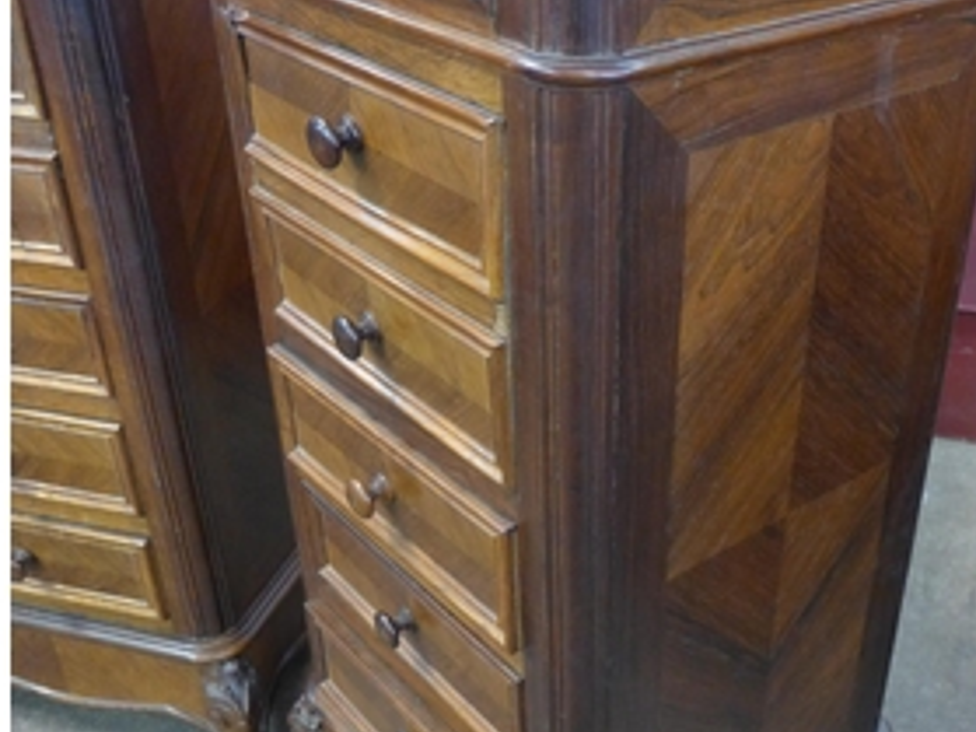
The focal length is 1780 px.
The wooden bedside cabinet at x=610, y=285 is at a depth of 99.0cm.
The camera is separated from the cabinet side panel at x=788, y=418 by 114.7cm.
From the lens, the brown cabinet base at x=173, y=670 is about 158.9cm away.
